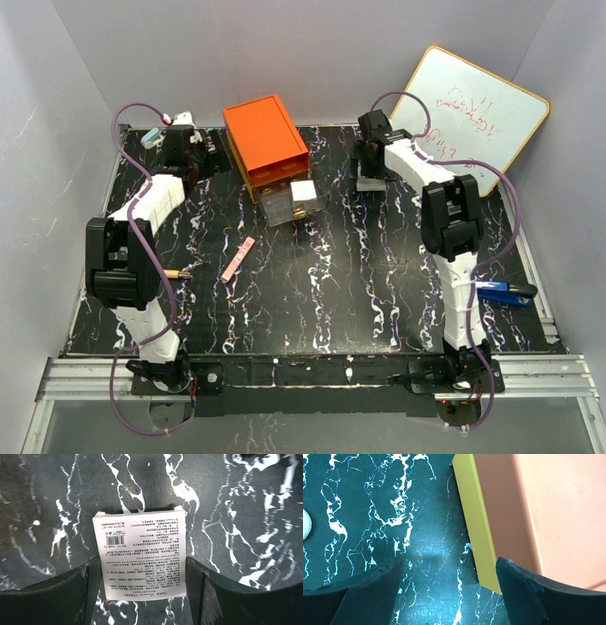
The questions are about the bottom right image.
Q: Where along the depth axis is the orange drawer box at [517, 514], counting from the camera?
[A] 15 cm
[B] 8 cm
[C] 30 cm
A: A
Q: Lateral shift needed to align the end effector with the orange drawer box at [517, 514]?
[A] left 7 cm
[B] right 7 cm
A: B
